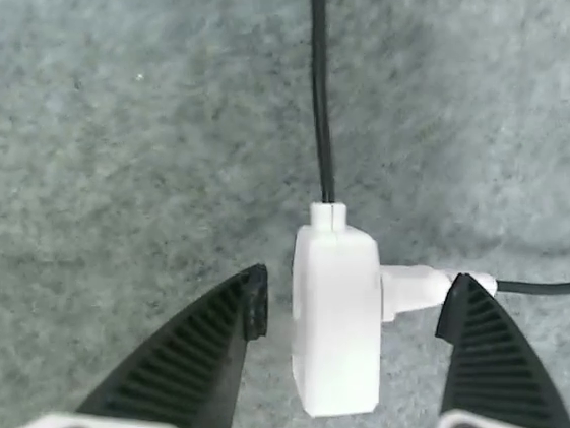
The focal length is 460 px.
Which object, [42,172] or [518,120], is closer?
[42,172]

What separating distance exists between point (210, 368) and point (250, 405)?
73 mm

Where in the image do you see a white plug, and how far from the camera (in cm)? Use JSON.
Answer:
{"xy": [416, 287], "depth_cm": 13.6}

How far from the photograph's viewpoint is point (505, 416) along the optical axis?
79mm

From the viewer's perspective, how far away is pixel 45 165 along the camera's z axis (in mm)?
142

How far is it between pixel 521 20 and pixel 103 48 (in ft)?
0.477

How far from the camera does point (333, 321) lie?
126 millimetres

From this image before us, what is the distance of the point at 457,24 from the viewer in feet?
0.532

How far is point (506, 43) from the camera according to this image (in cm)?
16.5

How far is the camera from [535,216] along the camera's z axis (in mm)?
175

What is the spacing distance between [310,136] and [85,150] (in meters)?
0.070

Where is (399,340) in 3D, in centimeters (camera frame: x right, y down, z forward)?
(4.0, 4.4, 15.9)

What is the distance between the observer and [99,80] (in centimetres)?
14.2

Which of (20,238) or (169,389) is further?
(20,238)

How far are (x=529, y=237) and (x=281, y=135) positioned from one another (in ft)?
0.348

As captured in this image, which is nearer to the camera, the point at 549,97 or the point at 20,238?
the point at 20,238

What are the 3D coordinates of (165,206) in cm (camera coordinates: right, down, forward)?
(-3.8, -0.2, 14.6)

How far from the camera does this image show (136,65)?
143 mm
